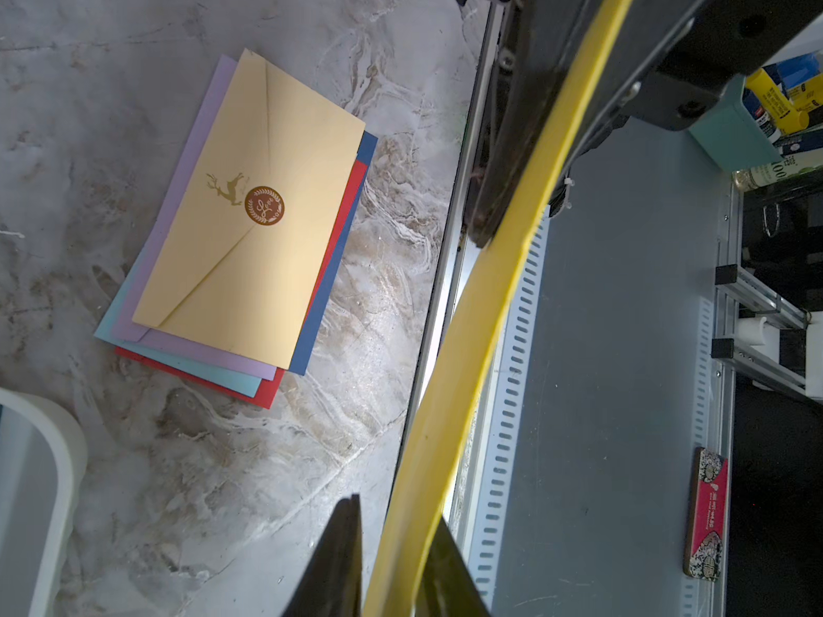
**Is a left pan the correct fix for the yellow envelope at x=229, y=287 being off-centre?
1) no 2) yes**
2

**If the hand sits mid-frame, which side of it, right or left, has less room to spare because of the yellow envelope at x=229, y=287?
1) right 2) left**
2

